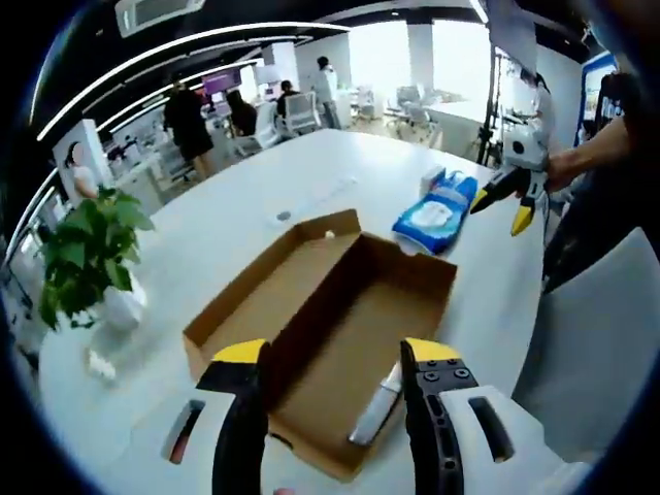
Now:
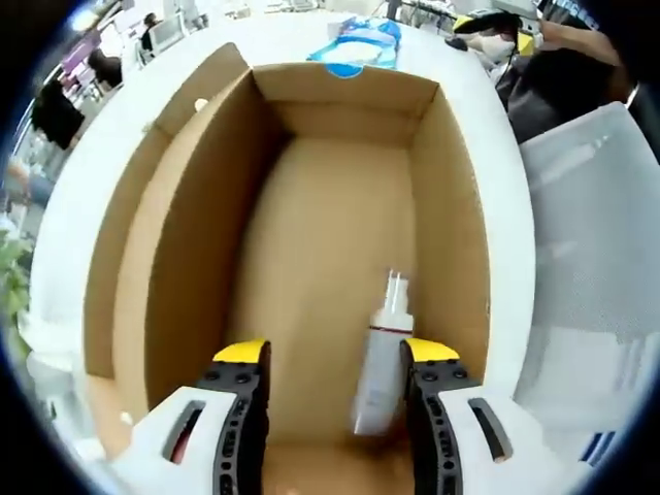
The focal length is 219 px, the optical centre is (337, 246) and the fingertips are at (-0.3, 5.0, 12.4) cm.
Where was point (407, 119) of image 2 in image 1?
[439, 283]
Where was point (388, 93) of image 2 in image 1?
[428, 269]
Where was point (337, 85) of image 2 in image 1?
[403, 257]
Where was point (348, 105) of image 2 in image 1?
[407, 269]
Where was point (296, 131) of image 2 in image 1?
[378, 272]
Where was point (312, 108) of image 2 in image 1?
[390, 263]
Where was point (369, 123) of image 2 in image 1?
[418, 281]
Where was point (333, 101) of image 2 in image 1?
[400, 264]
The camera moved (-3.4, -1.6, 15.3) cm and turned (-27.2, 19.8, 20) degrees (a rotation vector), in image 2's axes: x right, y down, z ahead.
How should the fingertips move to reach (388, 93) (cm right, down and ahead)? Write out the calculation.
Same point in image 1: (428, 269)
Lens distortion: large, but it mostly cancels out here
Corrected for the turn = (428, 269) rotated by (27.2, -19.8, -20) degrees = (336, 144)
Disparity in x = 336 − 388 = -52 px
Pixels from centre = 336 − 337 = -1 px
Depth = (focal length × move right − pixels from centre × move ahead) / disparity = (219 × (-3.4) − (-1) × 15.3) / (-52) = (-744.6 − (-15.3)) / (-52) = -729.3 / (-52) = 14.0 cm
Right of the camera ≈ 4.0 cm
Down from the camera ≈ -12.2 cm
From the fingertips = (right, down, depth) − fingertips = (4.0, -12.2, 14.0) − (-0.3, 5.0, 12.4) = (4.3, -17.2, 1.6) cm
Between the fingers? no
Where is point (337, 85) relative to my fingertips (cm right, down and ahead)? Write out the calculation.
Same point in image 1: (403, 257)
Lens distortion: too large to triangulate
Estimated depth ≈ 13.8 cm
Right of the camera ≈ 0.0 cm
Down from the camera ≈ -12.7 cm
From the fingertips = (right, down, depth) − fingertips = (0.0, -12.7, 13.8) − (-0.3, 5.0, 12.4) = (0.3, -17.7, 1.4) cm
Between the fingers? no
